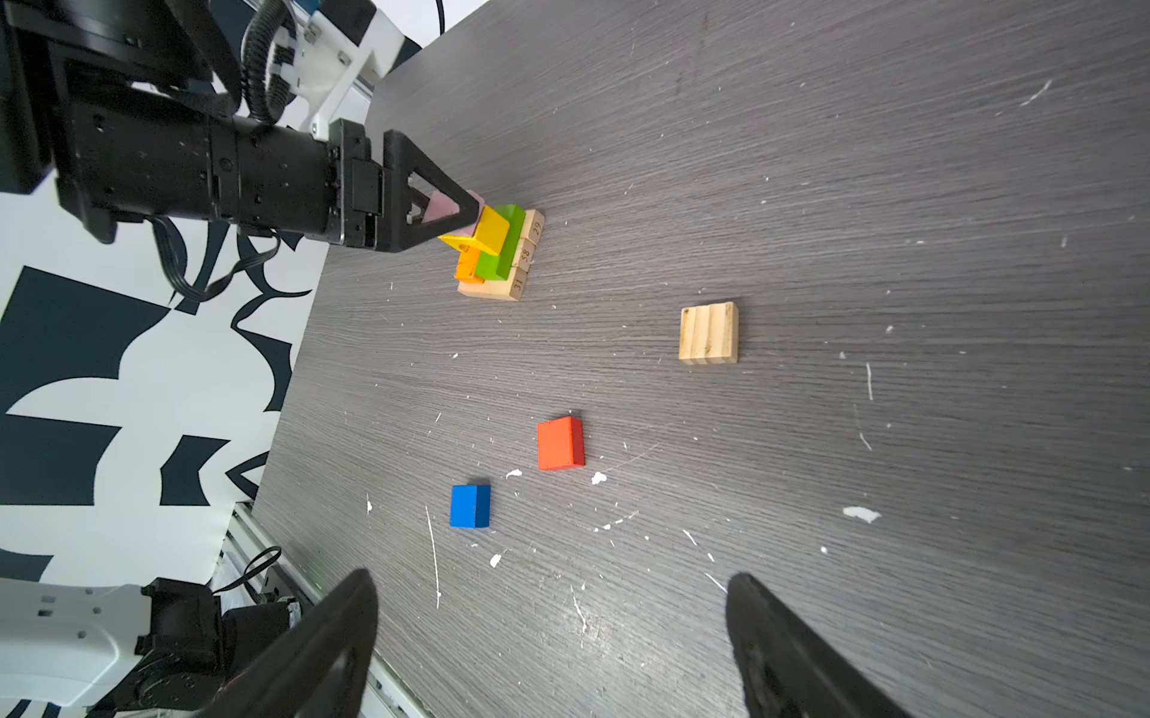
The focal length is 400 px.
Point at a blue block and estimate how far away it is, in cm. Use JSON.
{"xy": [469, 497], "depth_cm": 32.2}
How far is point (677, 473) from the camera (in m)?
0.233
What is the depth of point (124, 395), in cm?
56.4
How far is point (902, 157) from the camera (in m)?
0.199
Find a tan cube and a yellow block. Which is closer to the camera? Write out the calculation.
Tan cube: at (708, 325), depth ~ 22.5 cm
Yellow block: at (493, 228), depth ~ 32.5 cm
Depths: 22.5 < 32.5
Closer to the camera: tan cube
